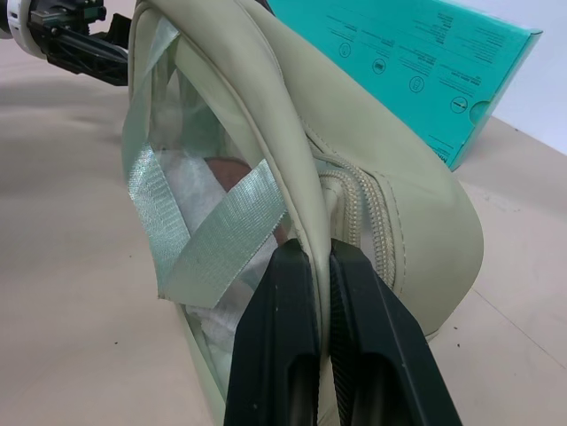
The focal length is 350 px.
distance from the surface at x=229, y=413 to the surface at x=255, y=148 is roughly 7 cm
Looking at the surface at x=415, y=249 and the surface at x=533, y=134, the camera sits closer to the surface at x=415, y=249.
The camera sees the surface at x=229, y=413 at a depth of 5 cm.
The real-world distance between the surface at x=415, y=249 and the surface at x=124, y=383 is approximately 16 cm.
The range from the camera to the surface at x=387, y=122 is 13 cm.
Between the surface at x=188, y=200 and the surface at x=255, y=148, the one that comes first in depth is the surface at x=255, y=148.
